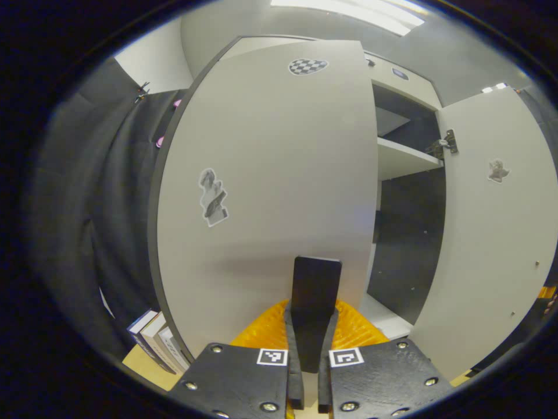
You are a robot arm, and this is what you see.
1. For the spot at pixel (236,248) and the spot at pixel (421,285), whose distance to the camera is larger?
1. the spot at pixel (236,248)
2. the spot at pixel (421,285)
2
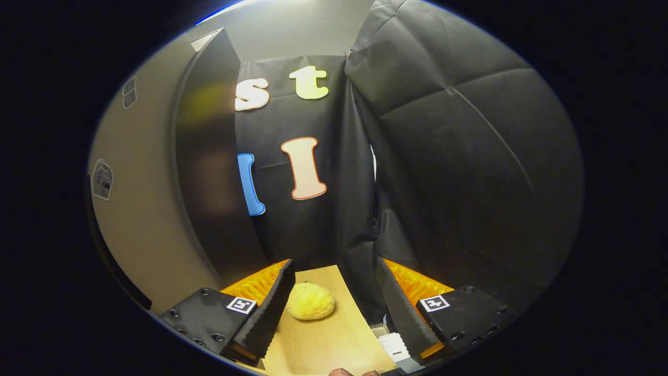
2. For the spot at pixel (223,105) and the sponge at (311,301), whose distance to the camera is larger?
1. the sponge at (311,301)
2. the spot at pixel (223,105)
1
